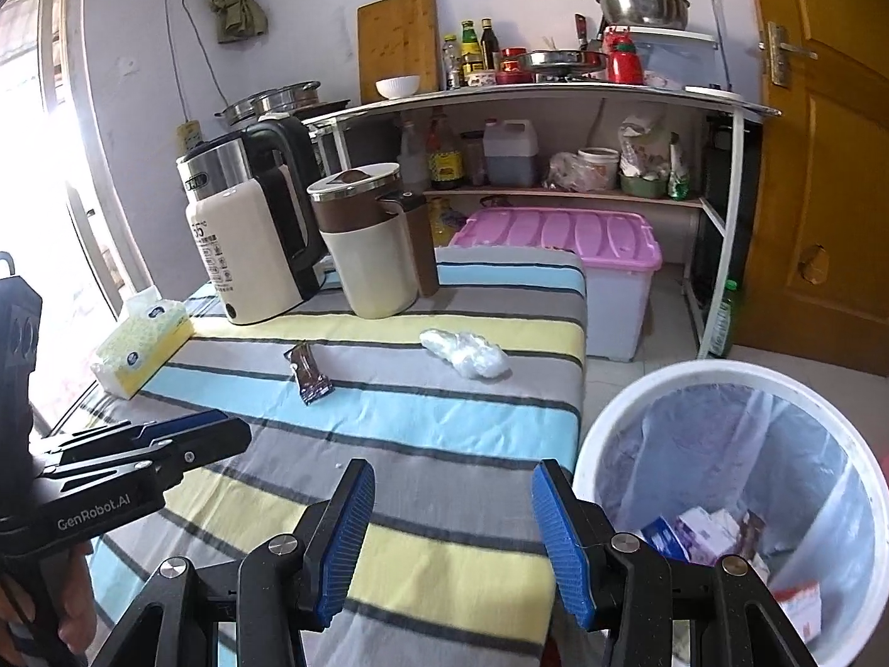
As the camera sees it, getting the pink storage box at (572, 240) to the wad at (465, 353) takes a move of 29.8cm left, 32.2cm down and 62.7cm back.
toward the pink storage box at (572, 240), the camera-relative depth direction for the wrapper at (309, 373): farther
direction to move the wrapper at (309, 373) to reach the pink storage box at (572, 240), left or right: right
Vertical direction of the wrapper at (309, 373) from the pink storage box at (572, 240) in the frame: down
toward the white bin at (598, 447), the camera-relative depth direction for the pink storage box at (572, 240): closer
